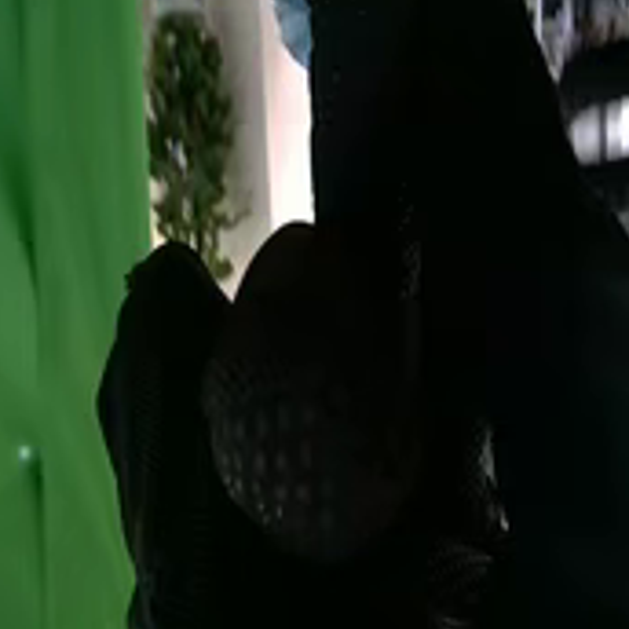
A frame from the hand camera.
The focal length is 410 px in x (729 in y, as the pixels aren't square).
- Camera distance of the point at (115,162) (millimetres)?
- I'd estimate 1264mm.
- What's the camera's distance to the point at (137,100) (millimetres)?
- Somewhere near 1320mm.
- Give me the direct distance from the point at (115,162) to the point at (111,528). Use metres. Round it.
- Somewhere around 0.66m.
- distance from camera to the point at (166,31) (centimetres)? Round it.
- The camera is 243cm from the point at (166,31).
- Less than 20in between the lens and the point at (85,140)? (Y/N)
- N
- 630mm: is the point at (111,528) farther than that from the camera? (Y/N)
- Y
